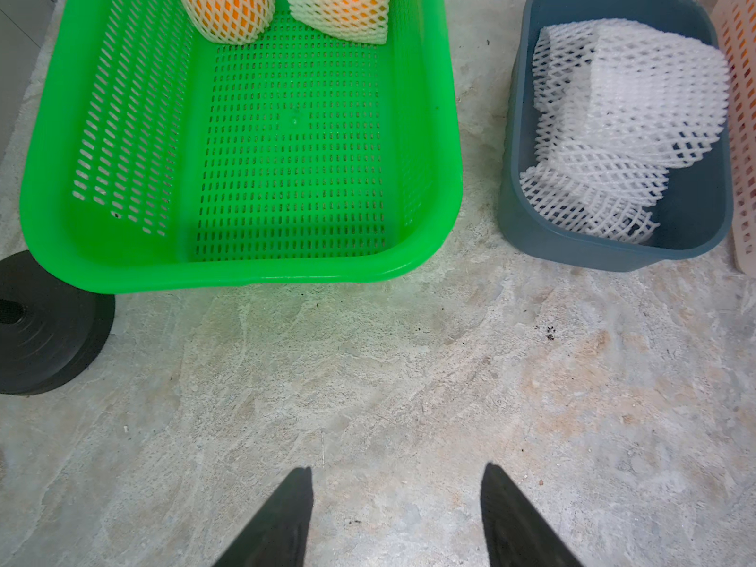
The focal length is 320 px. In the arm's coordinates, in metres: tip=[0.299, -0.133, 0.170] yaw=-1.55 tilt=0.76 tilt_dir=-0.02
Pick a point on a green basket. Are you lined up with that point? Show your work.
Green basket: pixel (251, 278)
Where the gripper would land, going straight down: (390, 426)
Offset right in the image ≈ -0.079 m
Offset up in the image ≈ 0.081 m
Image right, in the arm's axes = (cos(yaw), sin(yaw)) = (cos(-1.55), sin(-1.55)) = (0.021, -1.000)
Image up, in the arm's axes = (-sin(yaw), cos(yaw)) = (1.000, 0.021)
Move = offset right × image right + offset up × image up = -0.079 × (0.021, -1.000) + 0.081 × (1.000, 0.021) = (0.079, 0.081) m
Goal = tip + move = (0.299, -0.133) + (0.079, 0.081) = (0.378, -0.052) m
Length of the move = √(0.079² + 0.081²) = 0.113 m
Lined up (within 0.02 m)? 0.113 ≥ 0.02, so no
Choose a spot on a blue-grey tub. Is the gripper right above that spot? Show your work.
Blue-grey tub: pixel (595, 257)
Where the gripper would land, going straight down: (390, 426)
Offset right in the image ≈ 0.158 m
Offset up in the image ≈ 0.118 m
Image right, in the arm's axes = (cos(yaw), sin(yaw)) = (cos(-1.55), sin(-1.55)) = (0.021, -1.000)
Image up, in the arm's axes = (-sin(yaw), cos(yaw)) = (1.000, 0.021)
Move = offset right × image right + offset up × image up = 0.158 × (0.021, -1.000) + 0.118 × (1.000, 0.021) = (0.121, -0.156) m
Goal = tip + move = (0.299, -0.133) + (0.121, -0.156) = (0.420, -0.289) m
Length of the move = √(0.121² + (-0.156)²) = 0.197 m
Lined up (within 0.02 m)? 0.197 ≥ 0.02, so no
